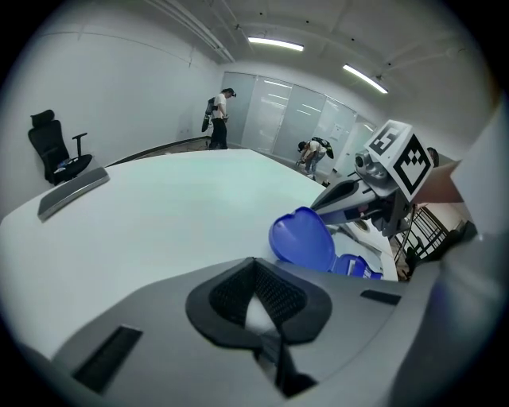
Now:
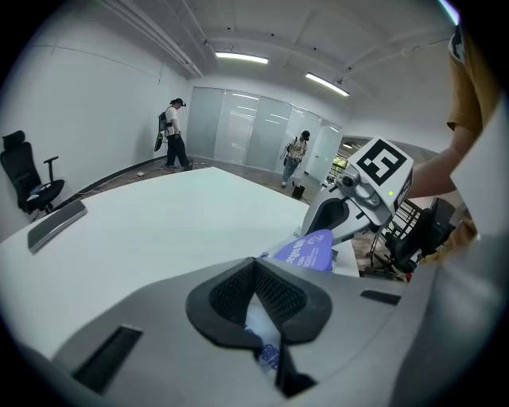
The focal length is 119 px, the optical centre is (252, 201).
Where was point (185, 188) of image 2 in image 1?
[222, 165]
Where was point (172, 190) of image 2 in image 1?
[207, 165]
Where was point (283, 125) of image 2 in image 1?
[315, 117]
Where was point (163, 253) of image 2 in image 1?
[199, 237]
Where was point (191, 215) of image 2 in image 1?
[231, 193]
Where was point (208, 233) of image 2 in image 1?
[253, 217]
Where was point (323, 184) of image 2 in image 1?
hidden
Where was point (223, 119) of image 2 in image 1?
[254, 106]
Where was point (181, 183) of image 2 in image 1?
[217, 160]
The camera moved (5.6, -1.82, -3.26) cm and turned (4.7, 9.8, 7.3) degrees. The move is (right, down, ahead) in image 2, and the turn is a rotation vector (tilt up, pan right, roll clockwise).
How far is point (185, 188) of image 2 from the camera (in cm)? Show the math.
In image 1: (222, 165)
Lens distortion: too large to triangulate
Depth by eye ≈ 32.2 cm
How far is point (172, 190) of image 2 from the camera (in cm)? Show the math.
In image 1: (207, 165)
Lens distortion: too large to triangulate
Depth by eye ≈ 29.5 cm
